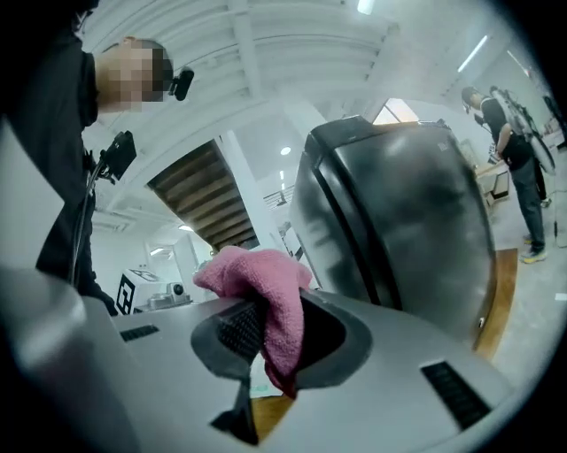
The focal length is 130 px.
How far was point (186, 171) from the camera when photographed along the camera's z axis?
170.0cm

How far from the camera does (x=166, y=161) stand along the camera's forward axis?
1291mm

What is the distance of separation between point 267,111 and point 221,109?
553mm

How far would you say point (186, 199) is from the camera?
202.3cm

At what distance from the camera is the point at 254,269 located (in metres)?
0.085

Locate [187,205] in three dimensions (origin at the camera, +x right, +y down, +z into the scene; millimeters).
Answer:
(-1675, -337, 2087)

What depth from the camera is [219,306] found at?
0.228ft

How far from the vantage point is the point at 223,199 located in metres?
2.291

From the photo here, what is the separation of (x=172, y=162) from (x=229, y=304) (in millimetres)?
2038

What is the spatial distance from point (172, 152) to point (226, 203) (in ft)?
4.133

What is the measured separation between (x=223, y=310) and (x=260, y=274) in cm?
3.1

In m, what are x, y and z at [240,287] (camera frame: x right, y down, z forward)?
(-0.030, 0.046, 0.090)

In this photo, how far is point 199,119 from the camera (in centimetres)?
120.7

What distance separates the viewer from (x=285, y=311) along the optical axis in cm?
7.9

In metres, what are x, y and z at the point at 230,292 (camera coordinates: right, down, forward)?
(-0.038, 0.051, 0.091)

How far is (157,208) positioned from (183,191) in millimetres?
681

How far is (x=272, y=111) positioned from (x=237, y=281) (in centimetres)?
197.0

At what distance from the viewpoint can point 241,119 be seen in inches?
53.05
